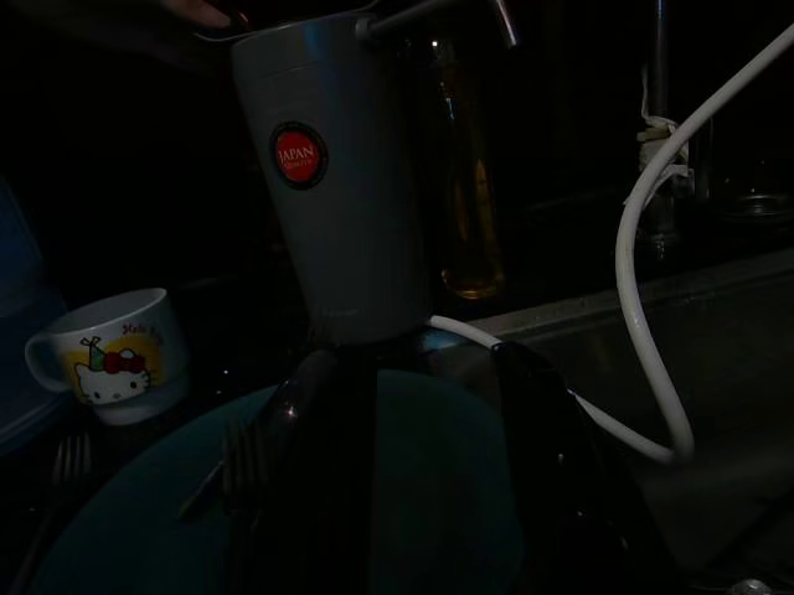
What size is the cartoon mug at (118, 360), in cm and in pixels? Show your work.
Actual size ≈ 10.9 cm
Opposite edges: (42, 386), (183, 340)
Size in the image = √((183 - 42)² + (386 - 340)²) = 148 px
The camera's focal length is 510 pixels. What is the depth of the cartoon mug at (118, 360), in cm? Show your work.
Depth = focal length × actual size / size in the image = 510 × 10.9 / 148 = 37.6 cm
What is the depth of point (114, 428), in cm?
36.4
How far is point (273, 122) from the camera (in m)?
0.35
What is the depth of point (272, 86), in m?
0.35
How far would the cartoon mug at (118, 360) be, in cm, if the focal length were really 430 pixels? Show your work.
Depth = focal length × actual size / size in the image = 430 × 10.9 / 148 = 31.7 cm
